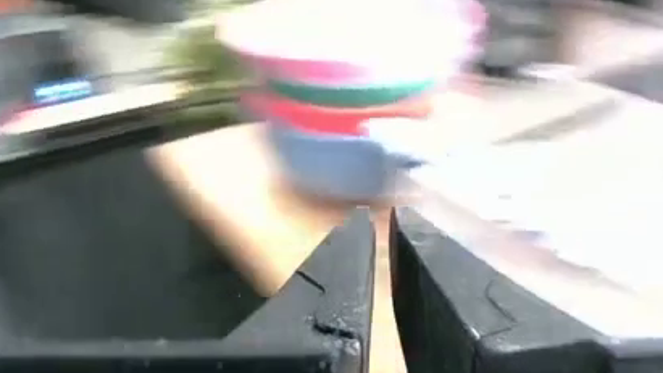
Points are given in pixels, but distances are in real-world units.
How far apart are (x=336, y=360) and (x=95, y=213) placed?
24.90 inches

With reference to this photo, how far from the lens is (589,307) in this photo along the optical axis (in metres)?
0.288

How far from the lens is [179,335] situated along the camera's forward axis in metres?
0.469

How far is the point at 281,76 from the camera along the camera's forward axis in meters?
0.301

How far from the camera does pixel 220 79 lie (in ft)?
1.730

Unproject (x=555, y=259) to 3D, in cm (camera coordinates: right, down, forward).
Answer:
(13.4, 4.3, 31.5)

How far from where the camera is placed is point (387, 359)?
263mm

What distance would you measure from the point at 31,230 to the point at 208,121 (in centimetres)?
24.1

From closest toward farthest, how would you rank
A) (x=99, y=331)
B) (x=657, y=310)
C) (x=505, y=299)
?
1. (x=505, y=299)
2. (x=657, y=310)
3. (x=99, y=331)

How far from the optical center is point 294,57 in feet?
0.958

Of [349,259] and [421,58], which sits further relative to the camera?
[421,58]

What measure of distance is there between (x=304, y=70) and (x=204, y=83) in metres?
0.260

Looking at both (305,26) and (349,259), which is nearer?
(349,259)

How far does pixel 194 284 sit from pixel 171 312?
0.039 meters

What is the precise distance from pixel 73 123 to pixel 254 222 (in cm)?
53.7

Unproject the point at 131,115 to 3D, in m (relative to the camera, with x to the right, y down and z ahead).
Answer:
(-0.308, -0.110, 0.812)

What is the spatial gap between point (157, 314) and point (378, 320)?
27.8 centimetres

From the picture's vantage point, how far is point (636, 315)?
28.5 cm

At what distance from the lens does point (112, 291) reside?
50.9 cm

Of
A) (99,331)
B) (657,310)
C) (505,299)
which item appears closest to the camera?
(505,299)

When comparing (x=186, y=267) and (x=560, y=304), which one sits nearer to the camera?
(x=560, y=304)

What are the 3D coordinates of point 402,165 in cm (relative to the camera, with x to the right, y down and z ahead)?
(4.3, -1.3, 32.2)

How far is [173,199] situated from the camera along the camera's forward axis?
63.9cm
